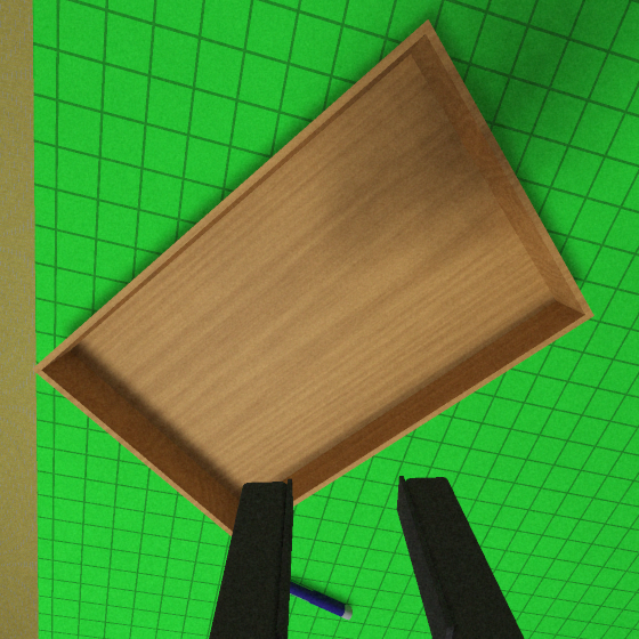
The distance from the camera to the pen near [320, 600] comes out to 319 mm.
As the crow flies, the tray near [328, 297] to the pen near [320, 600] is 269 mm.
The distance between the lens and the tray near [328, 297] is 233 mm.
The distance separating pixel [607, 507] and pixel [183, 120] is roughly 414 mm.
